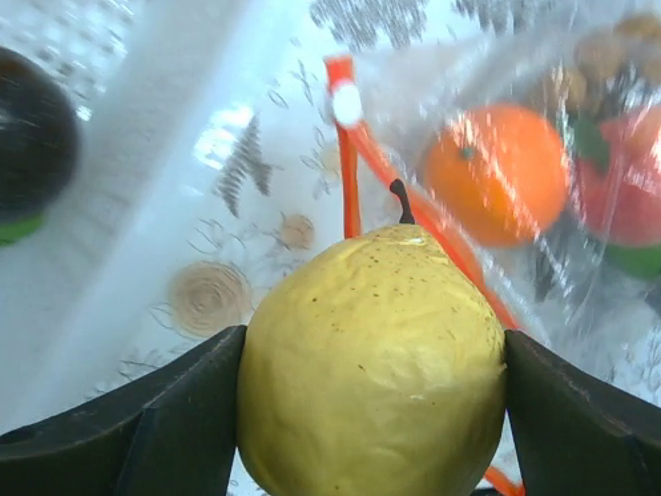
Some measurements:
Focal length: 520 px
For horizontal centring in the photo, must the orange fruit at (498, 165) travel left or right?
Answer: Left
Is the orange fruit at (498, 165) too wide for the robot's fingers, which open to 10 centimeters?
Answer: No
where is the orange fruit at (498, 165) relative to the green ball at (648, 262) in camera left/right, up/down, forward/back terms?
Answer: Left 9.5 centimeters, up 4.5 centimeters, back 4.1 centimeters
